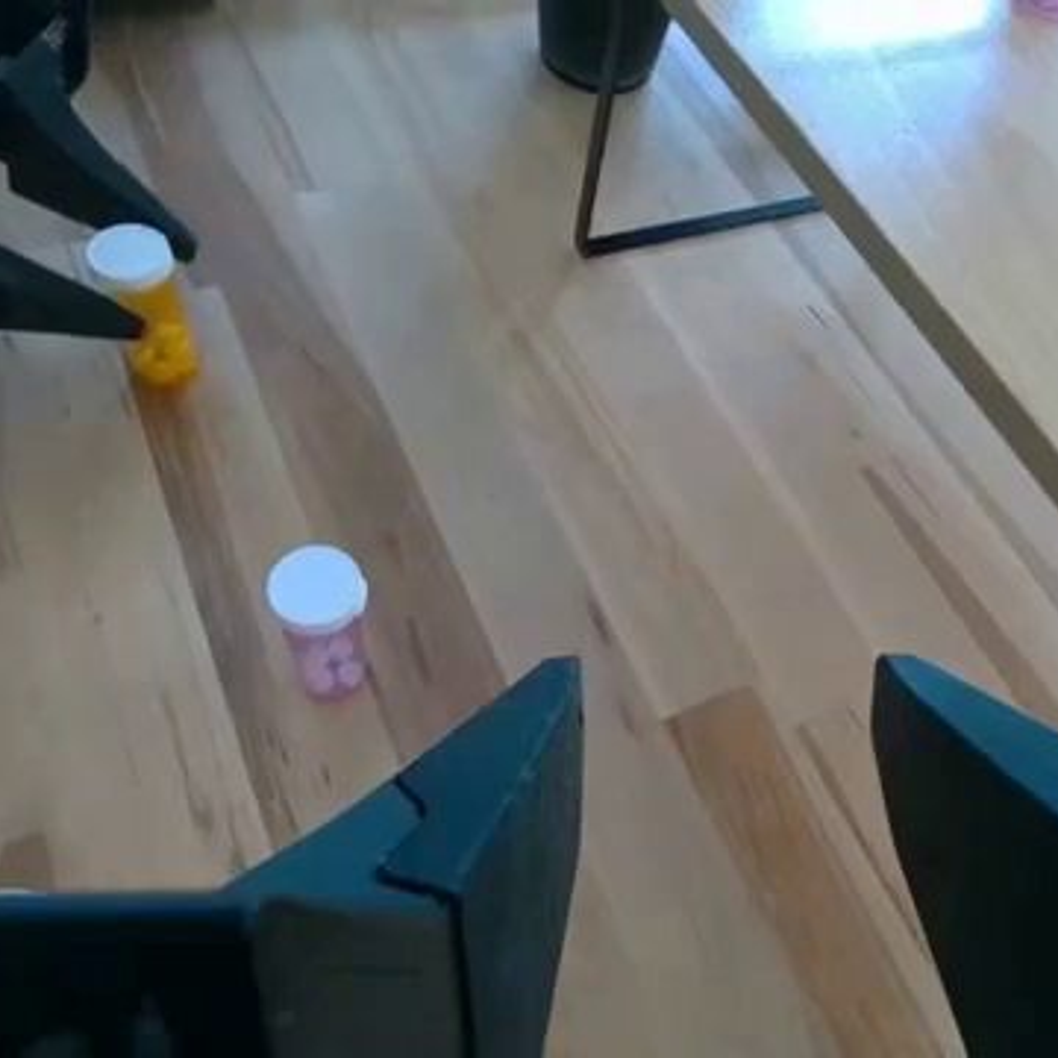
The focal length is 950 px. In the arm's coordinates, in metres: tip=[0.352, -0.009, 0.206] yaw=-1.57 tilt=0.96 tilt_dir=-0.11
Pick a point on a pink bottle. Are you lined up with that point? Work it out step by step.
Pink bottle: pixel (318, 586)
Where the gripper would land if it went straight down: (575, 993)
Offset right in the picture ≈ -0.086 m
Offset up in the picture ≈ 0.095 m
Picture right, in the arm's axes = (cos(yaw), sin(yaw)) = (cos(-1.57), sin(-1.57)) = (0.001, -1.000)
Picture up, in the arm's axes = (-sin(yaw), cos(yaw)) = (1.000, 0.001)
Move = offset right × picture right + offset up × picture up = -0.086 × (0.001, -1.000) + 0.095 × (1.000, 0.001) = (0.095, 0.086) m
Target = tip + move = (0.352, -0.009) + (0.095, 0.086) = (0.447, 0.077) m
Length of the move = √(0.095² + 0.086²) = 0.128 m
Lined up (within 0.02 m)? 0.128 ≥ 0.02, so no
